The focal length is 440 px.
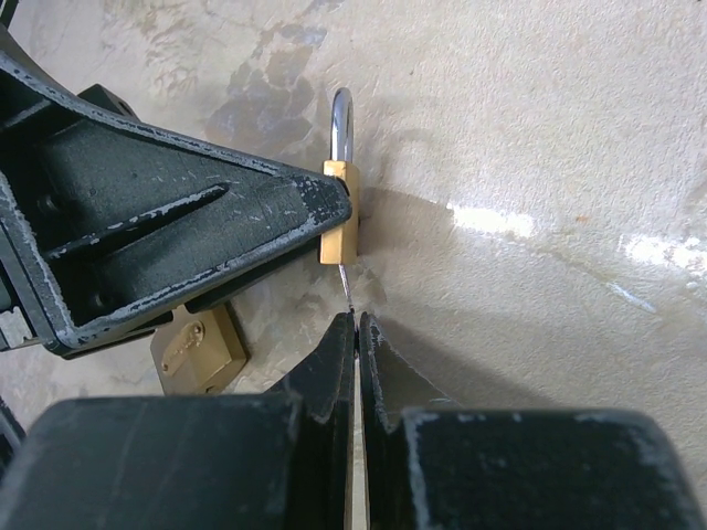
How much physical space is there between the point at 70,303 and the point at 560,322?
0.133 meters

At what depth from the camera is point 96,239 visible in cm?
11.5

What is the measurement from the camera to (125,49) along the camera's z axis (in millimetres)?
316

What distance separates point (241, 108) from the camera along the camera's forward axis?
0.733ft

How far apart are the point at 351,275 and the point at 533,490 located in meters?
0.143

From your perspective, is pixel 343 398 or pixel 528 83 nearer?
pixel 343 398

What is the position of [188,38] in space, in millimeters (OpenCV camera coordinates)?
(-106, -143, 263)

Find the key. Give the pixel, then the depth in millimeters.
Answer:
[348, 289], 163 millimeters

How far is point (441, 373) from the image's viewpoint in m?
0.145

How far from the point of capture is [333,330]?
12.5cm

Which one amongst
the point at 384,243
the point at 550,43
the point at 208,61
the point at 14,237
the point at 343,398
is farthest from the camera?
the point at 208,61

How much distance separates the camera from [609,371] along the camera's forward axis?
0.116m

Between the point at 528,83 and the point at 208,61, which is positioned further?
the point at 208,61

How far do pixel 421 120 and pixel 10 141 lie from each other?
12.6 cm

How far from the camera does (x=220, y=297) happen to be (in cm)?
15.8

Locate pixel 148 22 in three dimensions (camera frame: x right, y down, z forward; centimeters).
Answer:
(-14.8, -17.3, 29.7)

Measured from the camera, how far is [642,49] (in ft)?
0.386

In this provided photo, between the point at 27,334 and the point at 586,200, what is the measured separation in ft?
0.503
